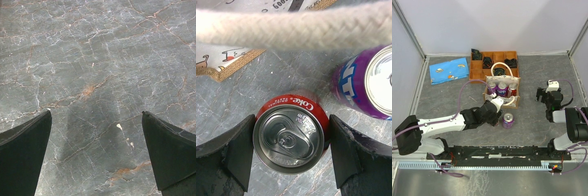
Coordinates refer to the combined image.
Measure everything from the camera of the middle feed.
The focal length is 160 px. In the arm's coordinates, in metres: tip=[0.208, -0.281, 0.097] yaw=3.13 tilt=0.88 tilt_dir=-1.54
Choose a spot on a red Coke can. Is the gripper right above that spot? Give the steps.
Red Coke can: at (289, 141)
Where the gripper would land: (292, 118)
Error right in the image ~ 0.000 m
Error up in the image ~ -0.012 m
Image right, in the arm's axes = (cos(yaw), sin(yaw)) = (cos(3.13), sin(3.13)) = (-1.000, 0.012)
Image up, in the arm's axes = (-sin(yaw), cos(yaw)) = (-0.012, -1.000)
Move = error right * image right + error up * image up = 0.000 * (-1.000, 0.012) + (-0.012) * (-0.012, -1.000) = (0.000, 0.012) m
Target = tip + move = (0.208, -0.281) + (0.000, 0.012) = (0.208, -0.269) m
Distance to move = sqrt(0.000**2 + 0.012**2) = 0.012 m
Lined up (within 0.02 m)? 0.012 < 0.02, so yes
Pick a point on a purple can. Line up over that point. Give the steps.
Purple can: at (382, 81)
Where the gripper would land: (292, 118)
Error right in the image ~ 0.069 m
Error up in the image ~ 0.031 m
Image right, in the arm's axes = (cos(yaw), sin(yaw)) = (cos(3.13), sin(3.13)) = (-1.000, 0.012)
Image up, in the arm's axes = (-sin(yaw), cos(yaw)) = (-0.012, -1.000)
Move = error right * image right + error up * image up = 0.069 * (-1.000, 0.012) + 0.031 * (-0.012, -1.000) = (-0.069, -0.030) m
Target = tip + move = (0.208, -0.281) + (-0.069, -0.030) = (0.139, -0.311) m
Distance to move = sqrt((-0.069)**2 + (-0.030)**2) = 0.075 m
Lined up to begin with (within 0.02 m)? 0.075 >= 0.02, so no
